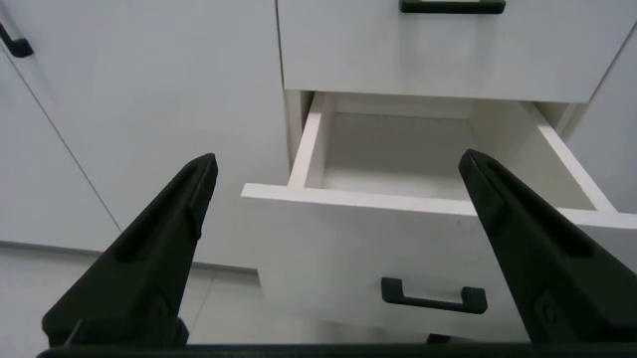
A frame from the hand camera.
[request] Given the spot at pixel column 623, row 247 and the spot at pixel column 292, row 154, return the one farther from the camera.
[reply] spot at pixel column 292, row 154
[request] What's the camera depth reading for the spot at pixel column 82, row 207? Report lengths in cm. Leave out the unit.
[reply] 61.1
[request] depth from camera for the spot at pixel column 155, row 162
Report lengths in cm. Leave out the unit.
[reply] 51.4
